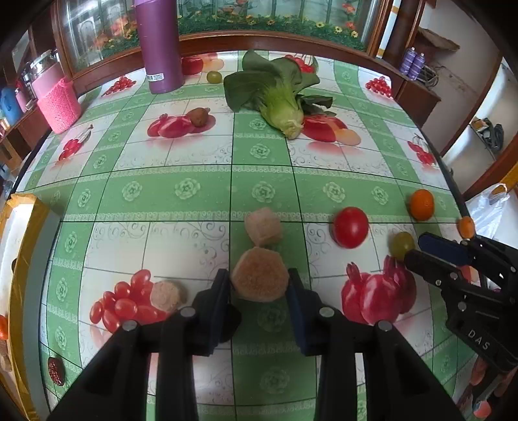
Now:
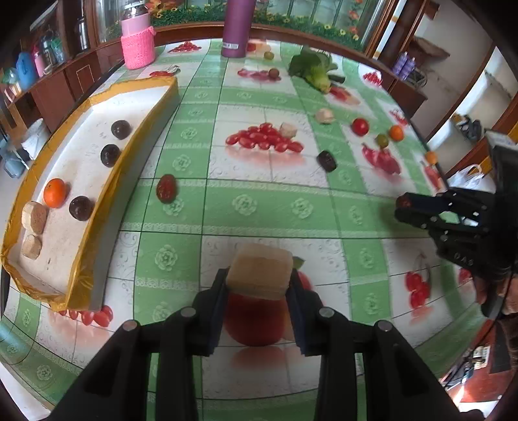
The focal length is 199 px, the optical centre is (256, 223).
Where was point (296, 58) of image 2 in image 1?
[234, 79]
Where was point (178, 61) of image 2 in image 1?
[99, 115]
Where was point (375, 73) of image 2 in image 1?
[382, 79]
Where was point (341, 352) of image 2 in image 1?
on the gripper
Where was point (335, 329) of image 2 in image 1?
on the gripper
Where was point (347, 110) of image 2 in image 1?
[332, 171]
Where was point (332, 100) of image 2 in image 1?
[305, 151]
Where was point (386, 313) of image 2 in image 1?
out of view
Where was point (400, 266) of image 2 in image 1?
out of view
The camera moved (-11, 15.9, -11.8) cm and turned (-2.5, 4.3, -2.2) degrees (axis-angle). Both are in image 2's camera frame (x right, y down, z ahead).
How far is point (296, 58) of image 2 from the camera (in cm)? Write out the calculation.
Same point in image 1: (234, 79)
Lens distortion: too large to triangulate
Depth ≈ 28.1 cm
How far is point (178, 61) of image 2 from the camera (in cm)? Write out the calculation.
Same point in image 1: (99, 115)
Lens distortion: too large to triangulate
Depth ≈ 31.8 cm
